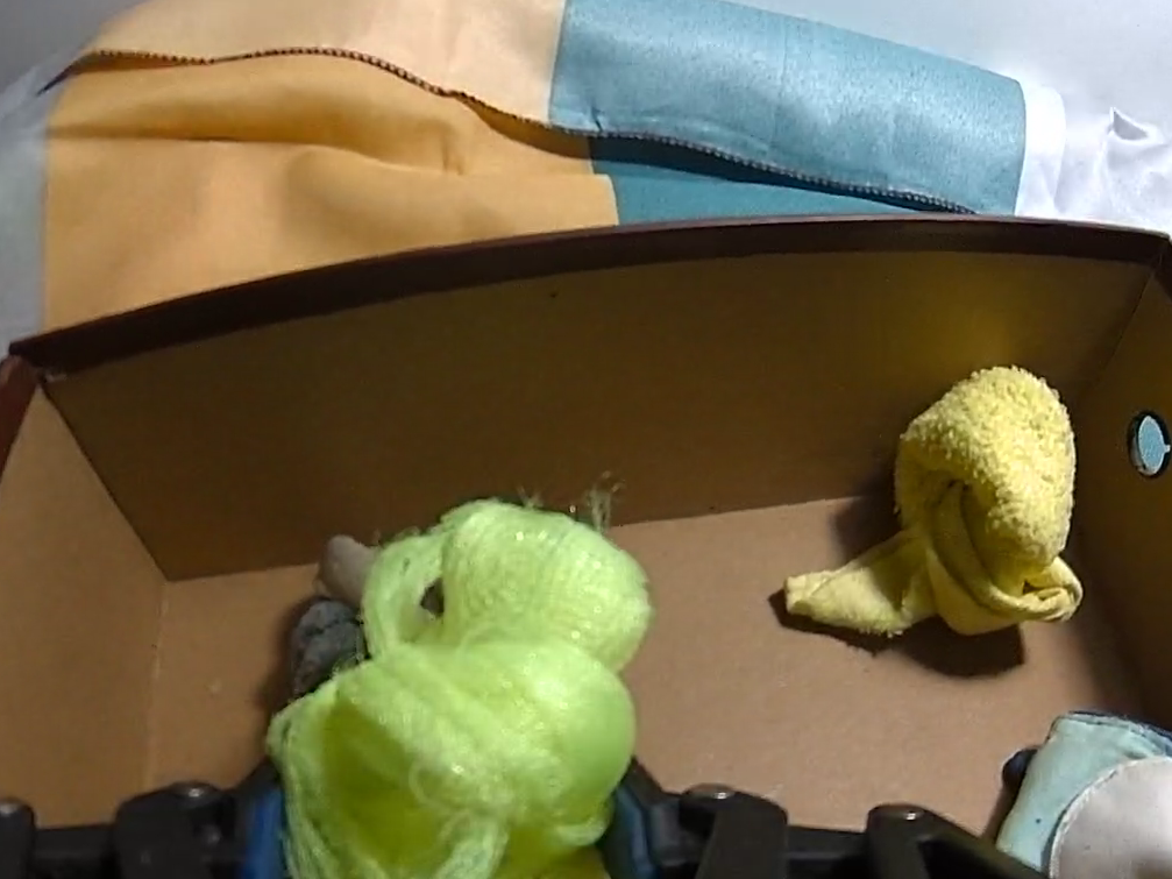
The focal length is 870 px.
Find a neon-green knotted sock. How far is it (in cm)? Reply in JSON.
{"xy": [457, 734], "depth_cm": 10.7}
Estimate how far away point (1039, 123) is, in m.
0.322
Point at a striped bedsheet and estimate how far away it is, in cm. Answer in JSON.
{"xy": [317, 118], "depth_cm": 32.1}
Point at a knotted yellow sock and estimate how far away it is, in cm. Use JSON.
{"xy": [971, 512], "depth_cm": 20.6}
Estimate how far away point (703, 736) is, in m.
0.228
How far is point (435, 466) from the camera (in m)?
0.240
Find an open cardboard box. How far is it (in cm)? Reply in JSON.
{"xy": [551, 257], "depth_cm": 18.7}
